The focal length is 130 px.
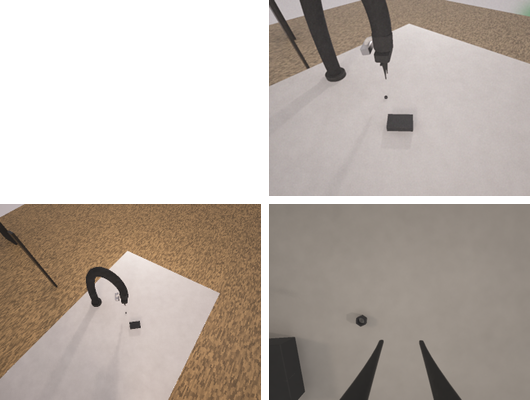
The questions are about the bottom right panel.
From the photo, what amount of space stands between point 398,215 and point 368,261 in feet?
0.216

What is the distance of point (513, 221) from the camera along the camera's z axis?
16.0cm

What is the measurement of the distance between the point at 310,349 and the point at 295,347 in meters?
0.019

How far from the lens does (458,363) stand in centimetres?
18.7

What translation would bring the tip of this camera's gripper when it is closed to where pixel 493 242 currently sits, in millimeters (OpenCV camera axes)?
(116, -109, 52)

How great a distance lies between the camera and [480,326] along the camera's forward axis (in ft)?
0.587

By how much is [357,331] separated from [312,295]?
0.248 ft

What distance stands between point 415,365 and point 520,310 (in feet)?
0.533

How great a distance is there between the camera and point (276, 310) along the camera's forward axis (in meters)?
0.175

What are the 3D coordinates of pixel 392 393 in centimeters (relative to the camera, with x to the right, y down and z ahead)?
(-1.0, 13.6, 19.3)

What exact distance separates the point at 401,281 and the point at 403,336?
76mm

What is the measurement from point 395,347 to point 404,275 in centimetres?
10.1

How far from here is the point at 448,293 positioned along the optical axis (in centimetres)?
17.2

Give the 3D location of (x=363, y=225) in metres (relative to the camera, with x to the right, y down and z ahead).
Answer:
(-0.044, -0.094, 0.160)

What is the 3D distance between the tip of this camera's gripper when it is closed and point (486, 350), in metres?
0.145

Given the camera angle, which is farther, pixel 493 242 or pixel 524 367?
pixel 524 367

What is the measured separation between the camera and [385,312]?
176 millimetres

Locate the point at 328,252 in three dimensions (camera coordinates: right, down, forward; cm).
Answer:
(-9.0, -6.3, 16.4)

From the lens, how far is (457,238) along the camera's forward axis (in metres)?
0.163

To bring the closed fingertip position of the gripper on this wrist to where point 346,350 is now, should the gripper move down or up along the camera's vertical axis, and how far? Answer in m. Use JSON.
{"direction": "down", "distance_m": 0.034}

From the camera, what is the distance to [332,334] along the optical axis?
0.589 feet

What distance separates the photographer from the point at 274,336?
0.589ft

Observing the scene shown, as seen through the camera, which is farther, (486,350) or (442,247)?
(486,350)
